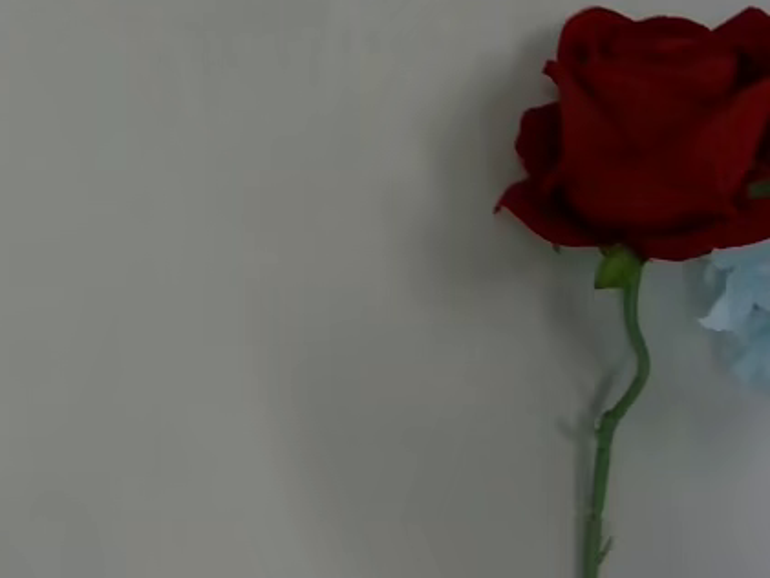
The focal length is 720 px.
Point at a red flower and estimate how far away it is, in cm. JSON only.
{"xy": [652, 138], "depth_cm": 19.8}
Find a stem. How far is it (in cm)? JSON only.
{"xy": [591, 549], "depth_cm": 29.1}
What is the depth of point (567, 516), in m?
0.286
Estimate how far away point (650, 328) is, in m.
0.277
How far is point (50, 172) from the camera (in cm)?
22.7
